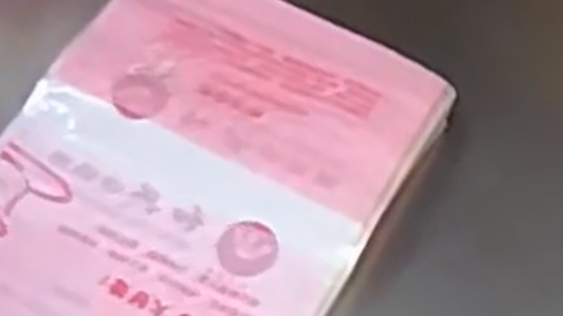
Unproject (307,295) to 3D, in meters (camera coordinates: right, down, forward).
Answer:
(0.008, 0.043, 0.372)

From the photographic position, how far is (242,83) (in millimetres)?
413

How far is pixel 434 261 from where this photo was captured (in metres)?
0.710

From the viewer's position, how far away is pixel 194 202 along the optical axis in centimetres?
39.1

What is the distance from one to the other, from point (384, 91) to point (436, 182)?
0.268 metres

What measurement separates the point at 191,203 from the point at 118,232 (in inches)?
0.99

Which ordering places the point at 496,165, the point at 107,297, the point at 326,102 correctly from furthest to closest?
the point at 496,165, the point at 326,102, the point at 107,297

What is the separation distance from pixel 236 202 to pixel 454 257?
0.338 metres

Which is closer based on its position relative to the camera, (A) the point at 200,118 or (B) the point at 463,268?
(A) the point at 200,118

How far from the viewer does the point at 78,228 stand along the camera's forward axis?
15.23 inches

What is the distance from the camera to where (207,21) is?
432 millimetres

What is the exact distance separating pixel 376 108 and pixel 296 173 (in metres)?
0.039

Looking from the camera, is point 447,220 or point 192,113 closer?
point 192,113

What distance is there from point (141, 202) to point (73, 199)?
22mm

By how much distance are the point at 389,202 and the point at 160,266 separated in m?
0.079

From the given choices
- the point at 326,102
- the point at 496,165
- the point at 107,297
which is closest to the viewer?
the point at 107,297

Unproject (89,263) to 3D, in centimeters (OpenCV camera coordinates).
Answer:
(-6.1, 3.3, 37.7)

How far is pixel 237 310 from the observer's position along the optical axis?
1.220 ft

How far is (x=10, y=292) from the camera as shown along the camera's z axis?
1.205 ft

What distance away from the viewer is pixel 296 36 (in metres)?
0.426

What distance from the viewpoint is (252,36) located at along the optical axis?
1.400ft

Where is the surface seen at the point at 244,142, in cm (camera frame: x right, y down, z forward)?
(-1.2, -0.5, 39.8)
